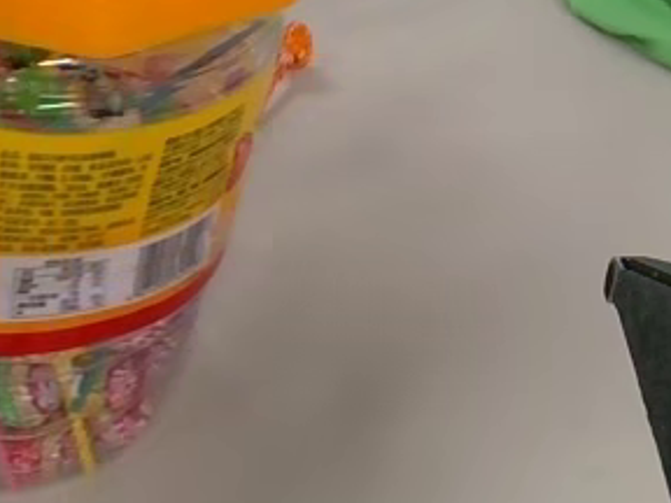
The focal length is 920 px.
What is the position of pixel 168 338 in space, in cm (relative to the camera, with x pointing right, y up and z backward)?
(-5.2, -2.7, -28.4)

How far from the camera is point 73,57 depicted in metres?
0.181

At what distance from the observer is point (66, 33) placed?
173mm

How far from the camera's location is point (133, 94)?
0.193 m

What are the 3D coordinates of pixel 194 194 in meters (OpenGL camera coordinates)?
(-0.036, 0.015, -0.229)

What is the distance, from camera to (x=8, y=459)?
0.281 m

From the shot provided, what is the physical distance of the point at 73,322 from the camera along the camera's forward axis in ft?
0.778

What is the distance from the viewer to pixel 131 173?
0.207 metres

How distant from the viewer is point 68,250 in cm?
21.6

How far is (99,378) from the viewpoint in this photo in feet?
0.869

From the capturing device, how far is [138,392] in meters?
0.291

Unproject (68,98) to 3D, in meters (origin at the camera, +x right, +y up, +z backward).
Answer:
(-0.056, 0.032, -0.187)
